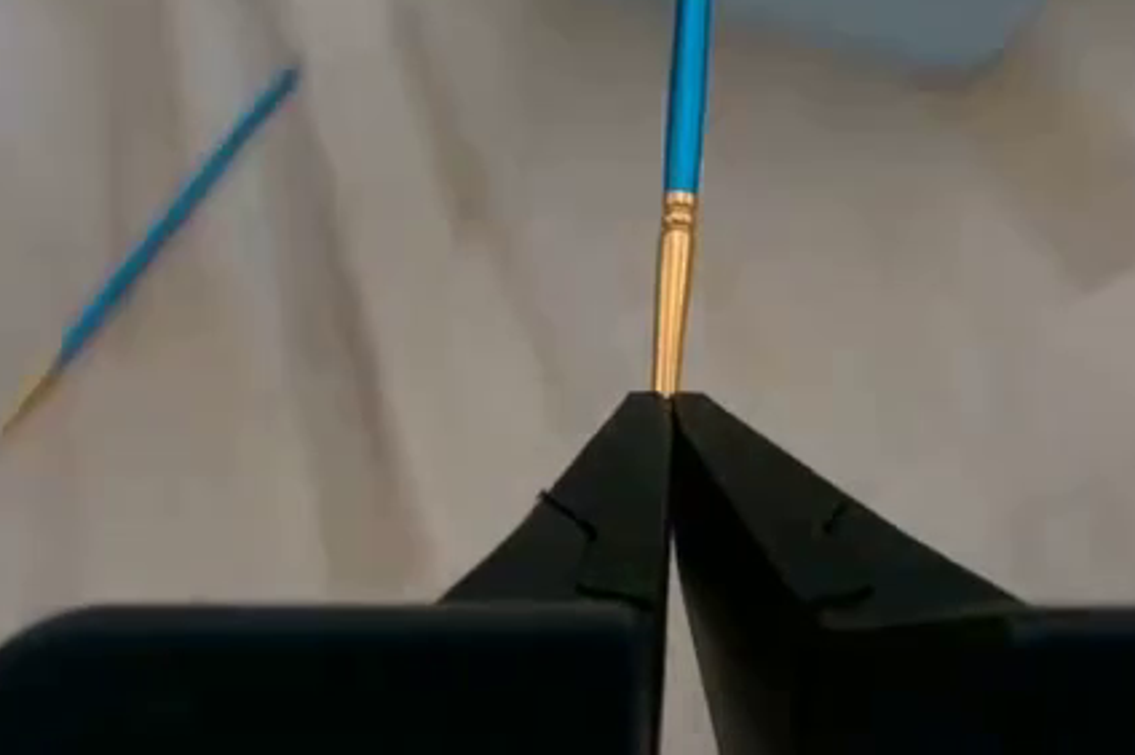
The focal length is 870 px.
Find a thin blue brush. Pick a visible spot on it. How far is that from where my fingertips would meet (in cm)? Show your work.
Where the fingertips would meet: pixel (666, 427), depth ≈ 10.9 cm
Thin blue brush: pixel (282, 89), depth ≈ 31.7 cm
Forward = object depth − fingertip depth = 31.7 − 10.9 = 20.8 cm
Right of the fingertips ≈ -12.0 cm
Down from the fingertips ≈ -8.8 cm
Straight-line distance = √(forward² + right² + down²) = √(20.8² + (-12.0)² + (-8.8)²) = 25.6 cm
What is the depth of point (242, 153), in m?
0.302
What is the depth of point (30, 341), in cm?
27.2
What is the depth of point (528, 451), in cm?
23.2
